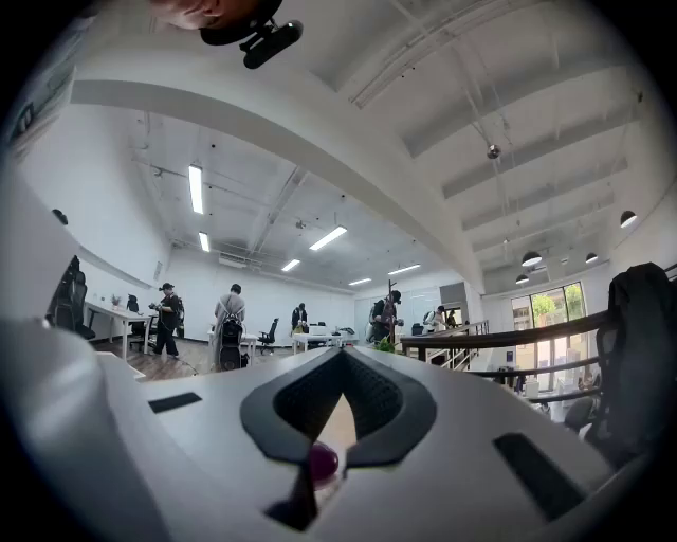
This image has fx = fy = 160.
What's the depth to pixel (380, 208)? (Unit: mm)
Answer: It's 1331 mm away.
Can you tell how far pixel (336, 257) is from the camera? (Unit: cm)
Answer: Its depth is about 596.6 cm.
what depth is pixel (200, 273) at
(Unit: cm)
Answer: It's about 443.2 cm away.
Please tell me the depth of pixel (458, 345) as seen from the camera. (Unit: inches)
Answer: About 30.3 in.
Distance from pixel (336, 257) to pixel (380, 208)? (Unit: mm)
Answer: Estimated: 4666 mm.
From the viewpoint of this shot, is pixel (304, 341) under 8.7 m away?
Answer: yes
